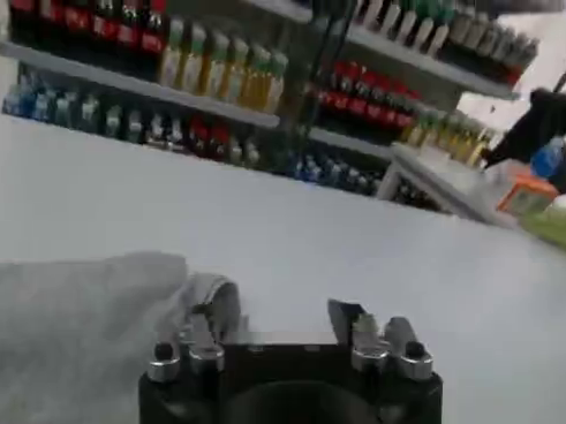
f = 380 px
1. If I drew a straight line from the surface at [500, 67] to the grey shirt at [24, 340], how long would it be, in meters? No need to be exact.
1.87
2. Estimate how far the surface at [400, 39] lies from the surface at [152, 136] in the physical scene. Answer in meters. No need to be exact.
0.96
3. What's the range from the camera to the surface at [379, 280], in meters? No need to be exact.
0.45
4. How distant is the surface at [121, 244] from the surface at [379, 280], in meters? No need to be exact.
0.29
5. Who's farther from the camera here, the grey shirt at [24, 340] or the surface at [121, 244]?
surface at [121, 244]
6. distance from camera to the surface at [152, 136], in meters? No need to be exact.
1.27
